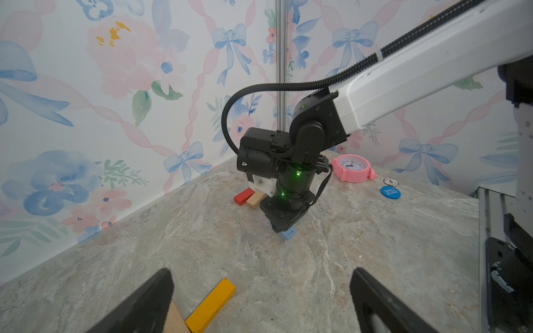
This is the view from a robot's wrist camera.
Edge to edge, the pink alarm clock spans 11.7cm.
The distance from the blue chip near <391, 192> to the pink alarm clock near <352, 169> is 12.3cm.
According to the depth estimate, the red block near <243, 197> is 55.3cm from the camera.
